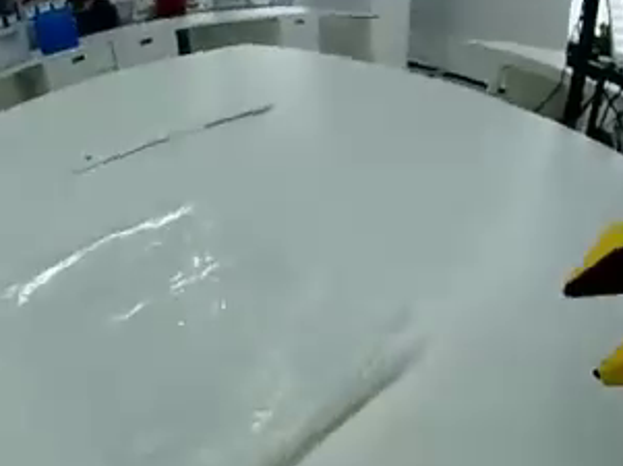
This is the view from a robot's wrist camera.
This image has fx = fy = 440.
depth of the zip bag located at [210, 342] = 24.1 cm
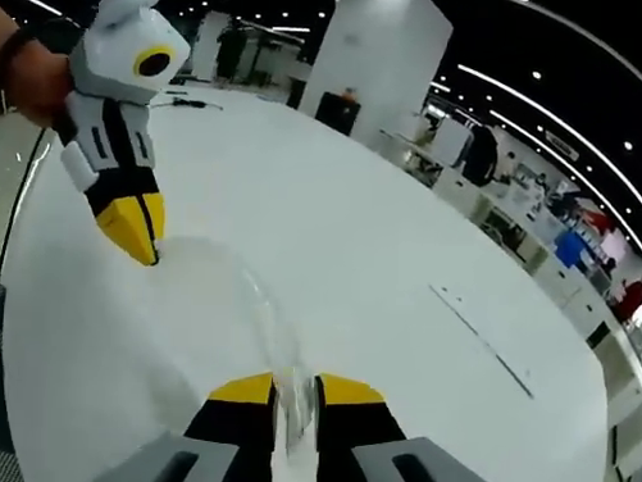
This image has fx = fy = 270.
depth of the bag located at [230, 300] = 27.2 cm
